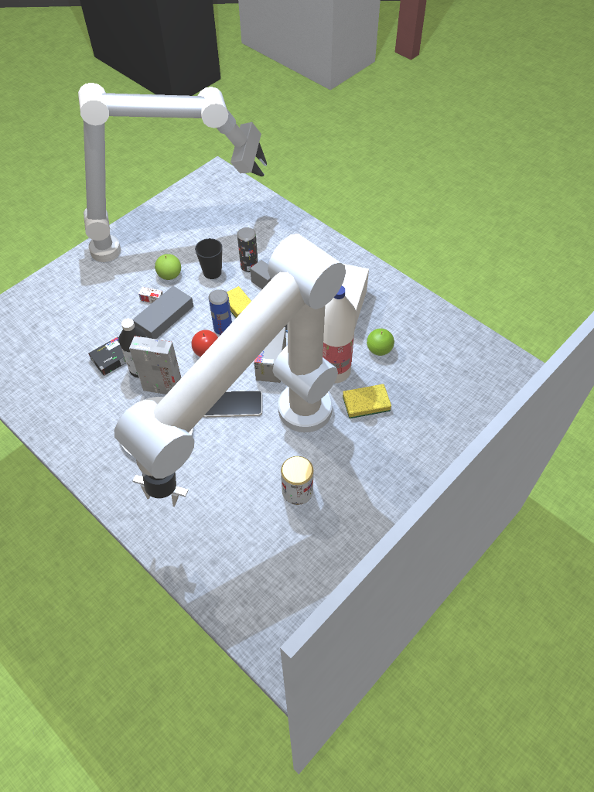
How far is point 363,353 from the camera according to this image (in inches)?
75.05

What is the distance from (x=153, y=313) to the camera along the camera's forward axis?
1.942 m

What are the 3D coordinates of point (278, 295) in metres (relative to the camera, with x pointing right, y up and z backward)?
(-0.035, 0.192, -1.346)

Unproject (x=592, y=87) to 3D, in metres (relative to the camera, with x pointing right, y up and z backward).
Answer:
(1.615, 1.691, -3.850)

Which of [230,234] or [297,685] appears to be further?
[230,234]

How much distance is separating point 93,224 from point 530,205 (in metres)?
2.178

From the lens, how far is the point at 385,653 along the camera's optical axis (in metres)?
1.824

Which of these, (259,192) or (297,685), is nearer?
(297,685)

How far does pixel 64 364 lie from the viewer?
1894mm

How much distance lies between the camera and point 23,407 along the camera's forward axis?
1.818 metres

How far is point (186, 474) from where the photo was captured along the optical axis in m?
1.704

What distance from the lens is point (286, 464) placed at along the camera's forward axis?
62.66 inches

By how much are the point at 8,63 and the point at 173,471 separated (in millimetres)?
3660

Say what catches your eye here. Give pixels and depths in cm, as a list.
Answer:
- box (163, 312): 194.4 cm

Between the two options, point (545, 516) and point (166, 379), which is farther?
point (545, 516)

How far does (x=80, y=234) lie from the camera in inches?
127.41

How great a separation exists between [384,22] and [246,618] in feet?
12.847

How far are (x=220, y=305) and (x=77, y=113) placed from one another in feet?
8.208
